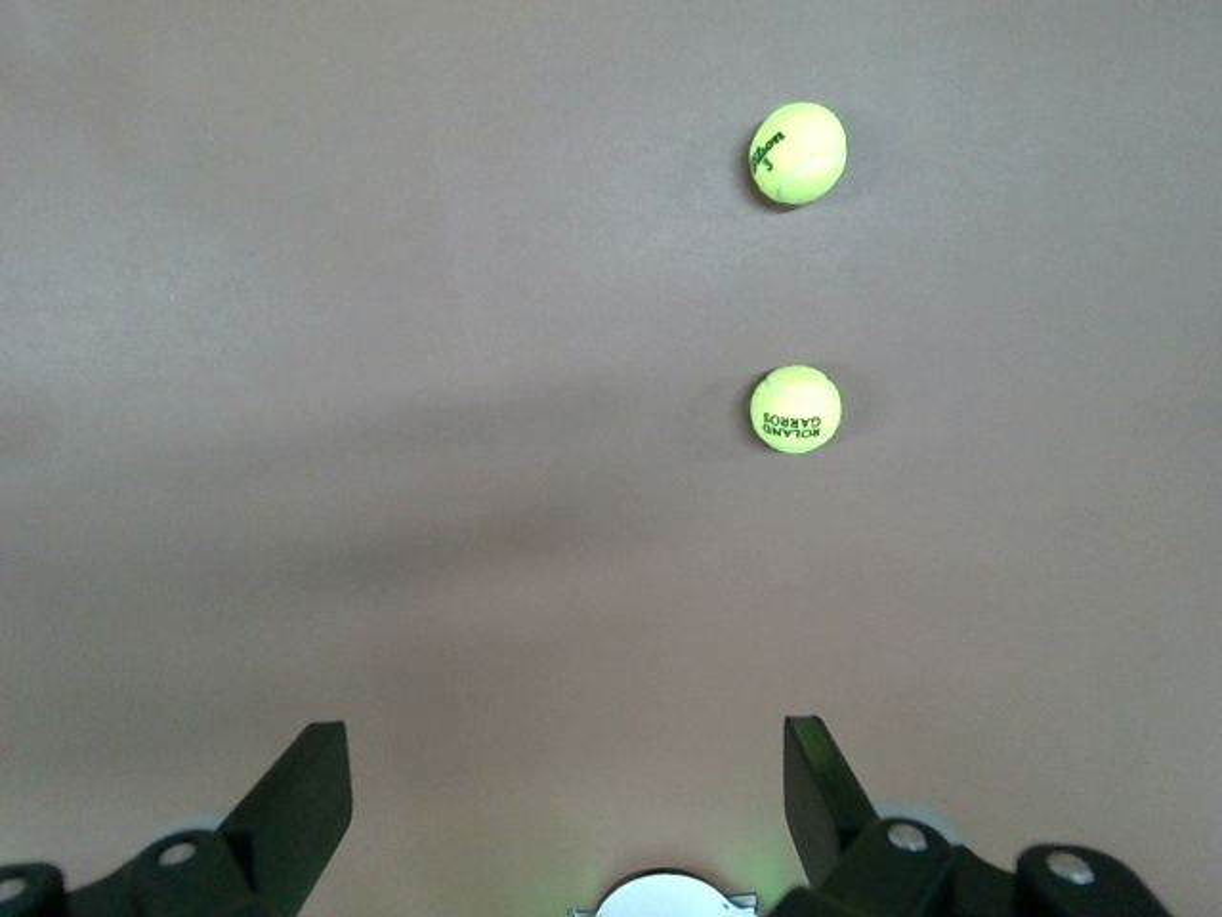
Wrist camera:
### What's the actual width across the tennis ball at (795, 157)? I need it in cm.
Approximately 6.6 centimetres.

